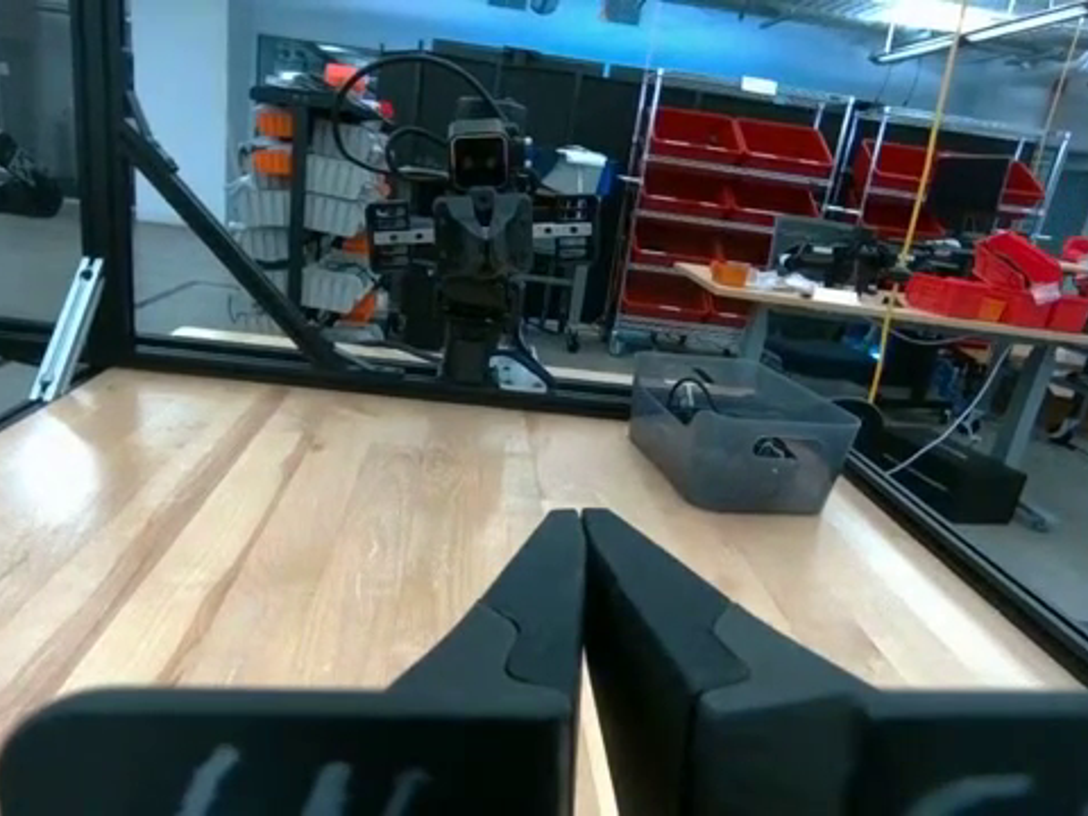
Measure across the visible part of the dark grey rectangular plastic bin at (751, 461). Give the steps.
Actual span ~ 18.9 cm
Edges: (630, 427), (851, 446)
Apparent span = sqrt((851 - 630)**2 + (446 - 427)**2) = 222 px
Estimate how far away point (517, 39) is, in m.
4.159
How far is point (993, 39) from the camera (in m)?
4.362
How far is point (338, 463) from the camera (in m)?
0.568
